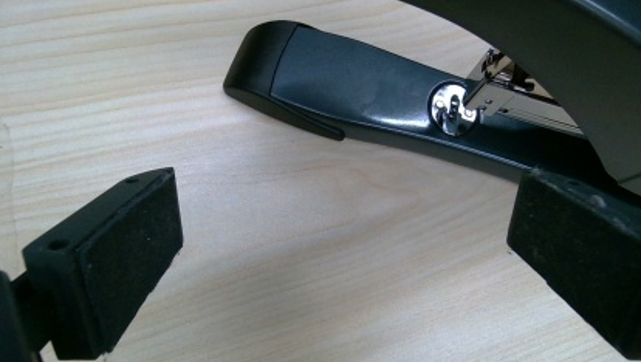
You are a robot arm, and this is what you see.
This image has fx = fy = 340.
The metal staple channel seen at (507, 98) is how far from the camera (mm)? 129 mm.
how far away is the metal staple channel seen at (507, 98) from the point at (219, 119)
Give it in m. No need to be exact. 0.12 m.
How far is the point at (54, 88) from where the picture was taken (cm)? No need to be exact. 16 cm.
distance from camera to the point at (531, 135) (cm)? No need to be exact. 16 cm.
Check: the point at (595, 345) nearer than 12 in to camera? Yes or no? Yes.
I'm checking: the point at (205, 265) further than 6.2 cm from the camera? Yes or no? Yes.
